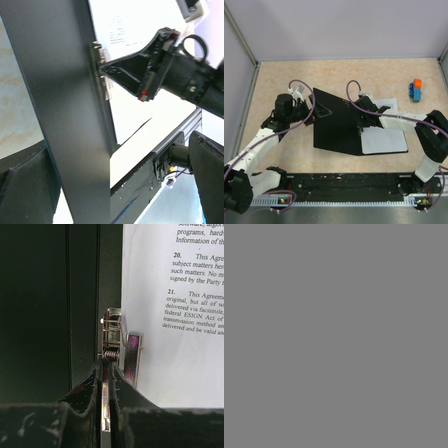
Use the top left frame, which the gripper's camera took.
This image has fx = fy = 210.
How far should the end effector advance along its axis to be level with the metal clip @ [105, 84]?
18.6 cm.
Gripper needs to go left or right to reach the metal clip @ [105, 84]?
Left.
